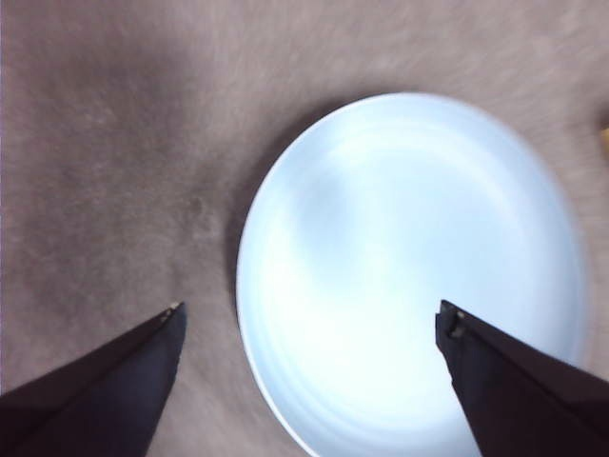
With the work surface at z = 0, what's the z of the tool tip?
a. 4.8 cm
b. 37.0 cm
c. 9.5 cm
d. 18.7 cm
c. 9.5 cm
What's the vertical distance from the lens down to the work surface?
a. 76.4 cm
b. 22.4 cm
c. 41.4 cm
b. 22.4 cm
